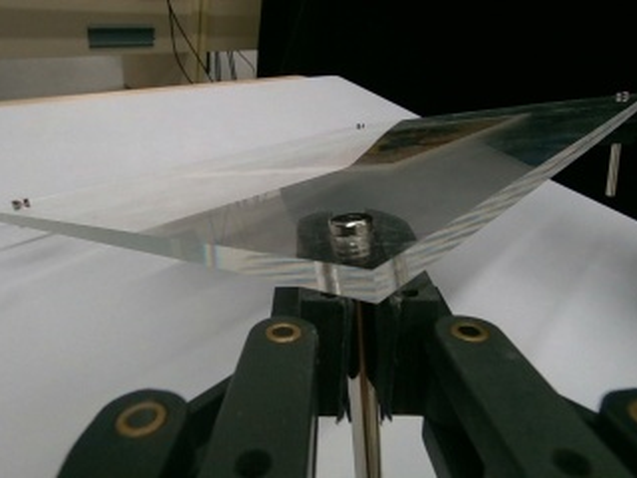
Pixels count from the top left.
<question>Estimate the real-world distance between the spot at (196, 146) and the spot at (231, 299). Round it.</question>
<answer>Approximately 18 centimeters.</answer>
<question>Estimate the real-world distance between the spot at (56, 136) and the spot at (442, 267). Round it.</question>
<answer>Approximately 32 centimeters.</answer>
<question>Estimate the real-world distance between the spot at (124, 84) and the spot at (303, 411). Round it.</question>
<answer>Approximately 212 centimeters.</answer>
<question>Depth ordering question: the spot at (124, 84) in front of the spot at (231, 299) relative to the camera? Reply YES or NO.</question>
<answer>NO.</answer>
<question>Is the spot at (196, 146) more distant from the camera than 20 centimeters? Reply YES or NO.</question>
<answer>YES.</answer>
